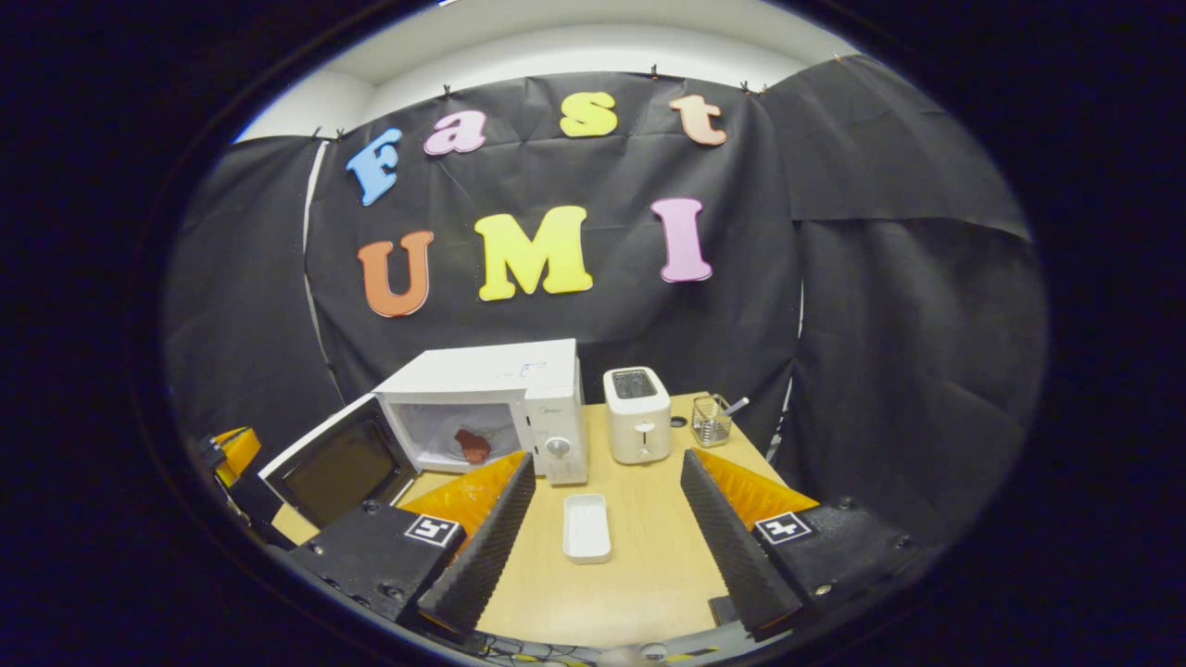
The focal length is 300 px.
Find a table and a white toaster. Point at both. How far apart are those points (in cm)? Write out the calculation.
Table: pixel (649, 556), depth ≈ 33.8 cm
White toaster: pixel (637, 414), depth ≈ 54.0 cm
Difference in the image plane ≈ 21.9 cm
Depth difference = 54.0 - 33.8 = 20.2 cm
Straight-line distance = √(difference in the image plane² + depth difference²) = √(21.9² + 20.2²) = 29.8 cm
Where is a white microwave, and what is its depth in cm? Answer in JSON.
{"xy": [492, 394], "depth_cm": 46.8}
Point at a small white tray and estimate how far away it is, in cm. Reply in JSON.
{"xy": [586, 526], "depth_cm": 40.6}
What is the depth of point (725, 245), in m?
0.871
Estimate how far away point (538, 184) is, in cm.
82.7
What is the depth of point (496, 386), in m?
0.479
